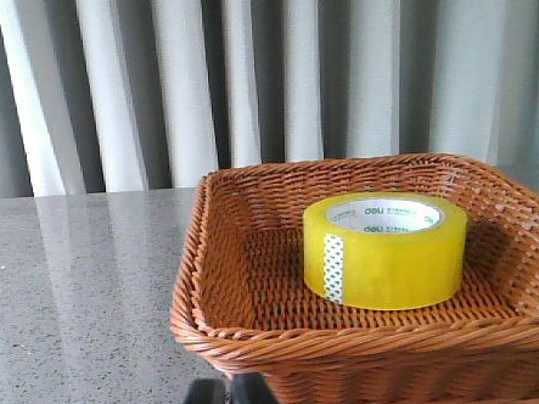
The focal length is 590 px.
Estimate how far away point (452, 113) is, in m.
0.74
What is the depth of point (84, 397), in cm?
35.7
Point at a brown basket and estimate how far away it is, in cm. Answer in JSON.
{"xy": [526, 346], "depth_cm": 26.4}
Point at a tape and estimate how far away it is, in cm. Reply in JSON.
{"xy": [380, 250], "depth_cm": 38.3}
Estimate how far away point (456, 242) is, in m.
0.40
